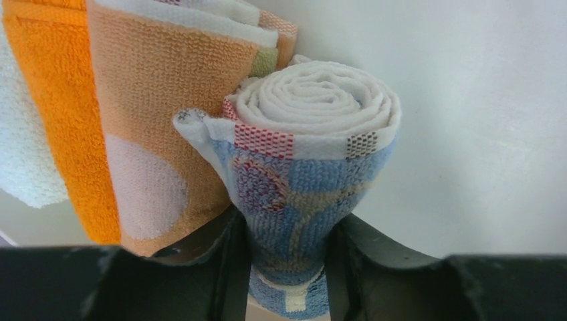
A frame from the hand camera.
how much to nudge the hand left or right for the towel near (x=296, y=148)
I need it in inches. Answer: 0.1 right
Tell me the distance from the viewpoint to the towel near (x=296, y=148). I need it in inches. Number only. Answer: 3.1
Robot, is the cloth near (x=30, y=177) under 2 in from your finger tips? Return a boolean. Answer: false
